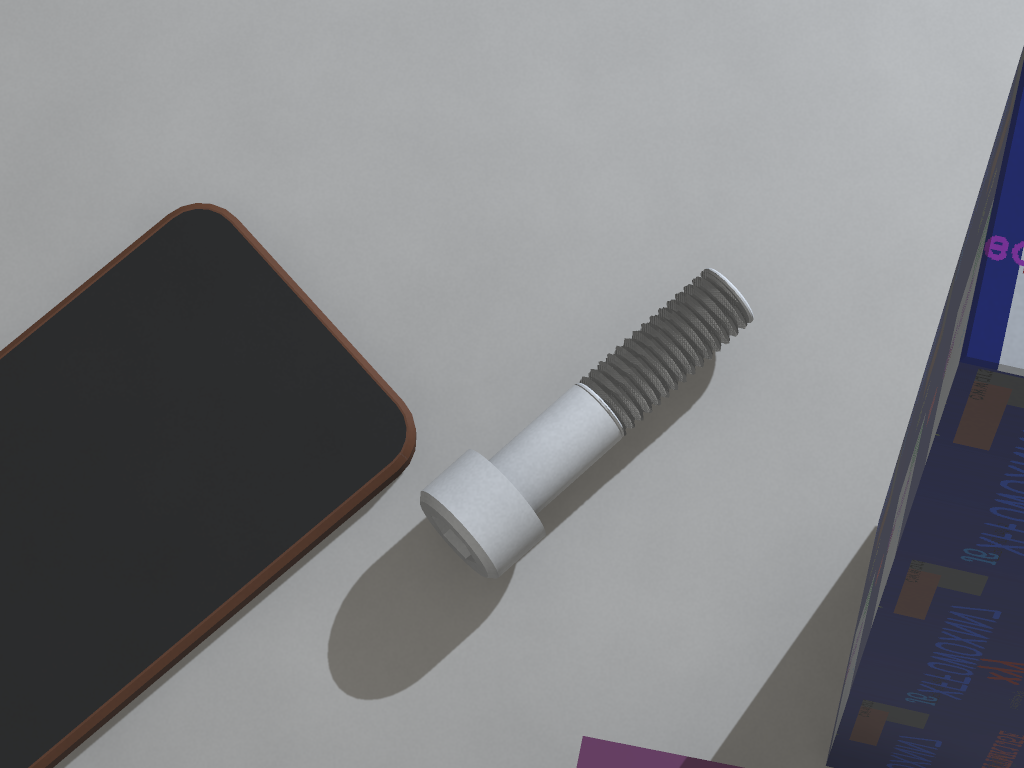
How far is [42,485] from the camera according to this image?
2.876ft

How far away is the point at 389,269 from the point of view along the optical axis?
0.899 meters

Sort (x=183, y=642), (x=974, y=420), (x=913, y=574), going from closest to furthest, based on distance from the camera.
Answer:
(x=974, y=420) < (x=913, y=574) < (x=183, y=642)

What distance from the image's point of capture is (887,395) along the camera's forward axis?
0.890m

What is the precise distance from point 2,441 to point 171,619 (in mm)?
55

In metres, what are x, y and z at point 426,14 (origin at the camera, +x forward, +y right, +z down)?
(0.916, -0.019, -0.083)

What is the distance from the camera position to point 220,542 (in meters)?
0.873

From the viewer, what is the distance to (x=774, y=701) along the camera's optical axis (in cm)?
87.0

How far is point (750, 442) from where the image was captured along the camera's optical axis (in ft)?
2.909

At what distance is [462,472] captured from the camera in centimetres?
86.2

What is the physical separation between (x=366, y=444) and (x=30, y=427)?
73 mm

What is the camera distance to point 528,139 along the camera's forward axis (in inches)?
35.72

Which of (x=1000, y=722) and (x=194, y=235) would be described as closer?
(x=1000, y=722)

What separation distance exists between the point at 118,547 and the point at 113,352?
0.144 ft

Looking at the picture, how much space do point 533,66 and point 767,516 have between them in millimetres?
116

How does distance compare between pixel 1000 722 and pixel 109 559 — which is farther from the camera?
pixel 109 559

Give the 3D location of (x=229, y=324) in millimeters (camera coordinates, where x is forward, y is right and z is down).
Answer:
(887, -62, -13)
